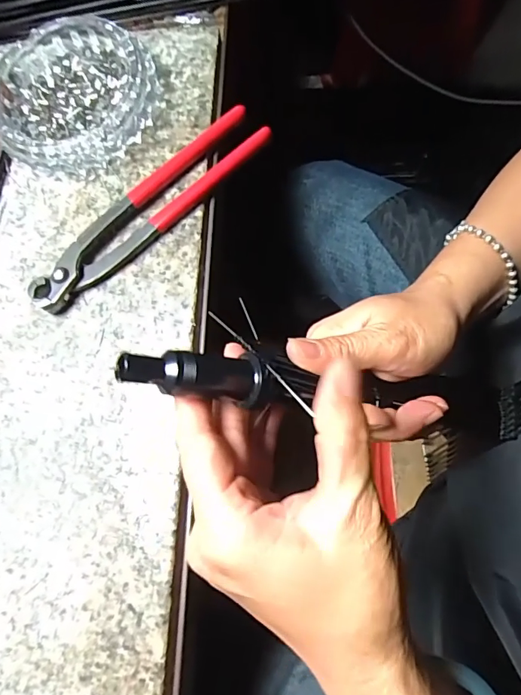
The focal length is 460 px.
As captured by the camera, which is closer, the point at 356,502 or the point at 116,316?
the point at 356,502

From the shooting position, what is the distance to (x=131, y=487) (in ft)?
0.925

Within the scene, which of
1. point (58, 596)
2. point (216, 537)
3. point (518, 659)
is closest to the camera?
point (216, 537)

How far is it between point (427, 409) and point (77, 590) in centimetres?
22.4

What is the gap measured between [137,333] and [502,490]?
0.263 metres

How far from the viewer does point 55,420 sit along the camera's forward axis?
0.983 ft

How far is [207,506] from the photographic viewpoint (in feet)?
0.541

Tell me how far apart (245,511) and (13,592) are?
20.2cm

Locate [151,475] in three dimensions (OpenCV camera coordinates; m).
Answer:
(-0.067, 0.078, 0.282)

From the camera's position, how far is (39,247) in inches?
13.30

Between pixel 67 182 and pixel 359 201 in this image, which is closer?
pixel 67 182

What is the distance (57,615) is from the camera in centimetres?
26.8

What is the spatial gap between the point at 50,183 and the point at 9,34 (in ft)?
0.549

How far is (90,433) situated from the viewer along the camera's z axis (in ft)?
0.965

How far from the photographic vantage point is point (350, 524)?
15.9 cm

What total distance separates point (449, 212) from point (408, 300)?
26.3 centimetres

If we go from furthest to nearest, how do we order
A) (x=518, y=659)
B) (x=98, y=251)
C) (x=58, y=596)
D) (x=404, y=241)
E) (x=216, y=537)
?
(x=404, y=241) → (x=98, y=251) → (x=58, y=596) → (x=518, y=659) → (x=216, y=537)

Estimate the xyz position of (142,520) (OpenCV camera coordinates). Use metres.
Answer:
(-0.071, 0.103, 0.276)

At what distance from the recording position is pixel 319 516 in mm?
163

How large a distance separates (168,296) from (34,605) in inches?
7.98

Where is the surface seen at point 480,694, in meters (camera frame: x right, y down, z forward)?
(0.092, 0.145, 0.194)

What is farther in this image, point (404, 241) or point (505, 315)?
point (404, 241)

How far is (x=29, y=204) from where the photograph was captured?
0.350 meters
